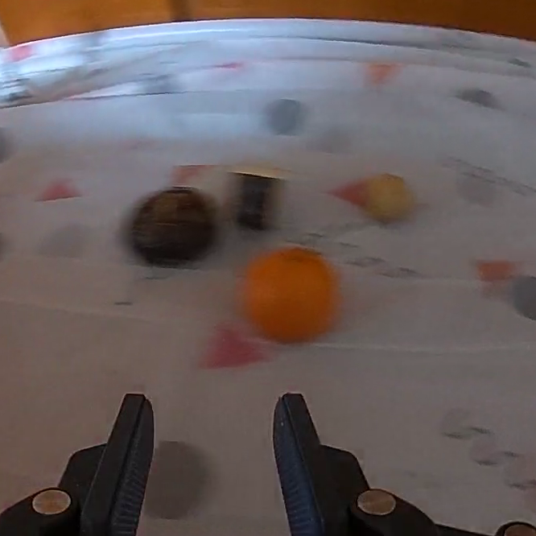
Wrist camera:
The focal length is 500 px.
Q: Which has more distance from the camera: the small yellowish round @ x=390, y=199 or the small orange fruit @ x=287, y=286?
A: The small yellowish round.
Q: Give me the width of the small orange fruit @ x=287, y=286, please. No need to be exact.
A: ~0.04 meters.
